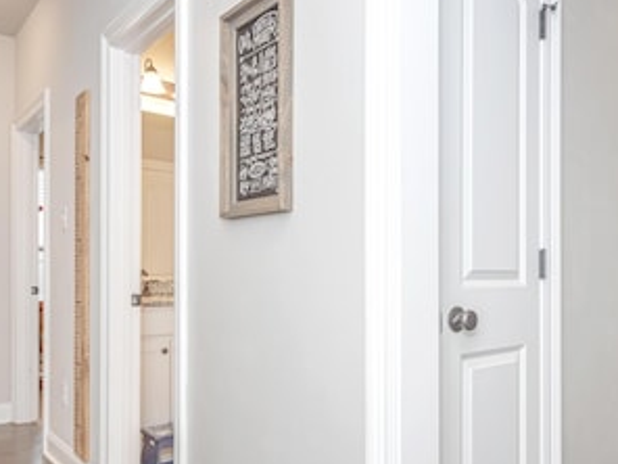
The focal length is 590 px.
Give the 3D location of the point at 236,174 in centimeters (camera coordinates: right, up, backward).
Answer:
(-19, 16, -179)

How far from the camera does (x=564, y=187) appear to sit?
1.88 m

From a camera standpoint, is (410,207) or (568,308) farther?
(568,308)

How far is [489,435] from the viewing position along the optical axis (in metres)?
1.54

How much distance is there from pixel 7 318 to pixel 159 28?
9.39 feet

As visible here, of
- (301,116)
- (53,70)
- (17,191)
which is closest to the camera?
(301,116)

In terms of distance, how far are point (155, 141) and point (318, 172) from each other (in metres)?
3.33

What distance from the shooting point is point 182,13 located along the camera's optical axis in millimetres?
2189

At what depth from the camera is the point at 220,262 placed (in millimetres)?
1894

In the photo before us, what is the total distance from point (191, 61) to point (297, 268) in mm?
991

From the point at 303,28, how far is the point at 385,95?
377mm

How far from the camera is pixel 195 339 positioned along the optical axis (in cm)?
205

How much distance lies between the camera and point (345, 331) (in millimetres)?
1339

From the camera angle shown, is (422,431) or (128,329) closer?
(422,431)

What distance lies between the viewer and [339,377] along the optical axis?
1.35 meters

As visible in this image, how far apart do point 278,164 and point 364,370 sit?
0.59 meters

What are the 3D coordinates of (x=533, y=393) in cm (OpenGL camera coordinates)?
(68, -49, -168)

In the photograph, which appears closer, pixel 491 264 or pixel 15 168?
pixel 491 264

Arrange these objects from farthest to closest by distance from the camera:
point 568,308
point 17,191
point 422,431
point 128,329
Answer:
point 17,191 → point 128,329 → point 568,308 → point 422,431

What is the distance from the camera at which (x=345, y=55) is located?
138 centimetres

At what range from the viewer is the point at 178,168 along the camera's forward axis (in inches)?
85.6

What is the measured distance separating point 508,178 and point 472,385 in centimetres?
61

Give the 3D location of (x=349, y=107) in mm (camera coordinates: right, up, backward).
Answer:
(101, 277, -1361)
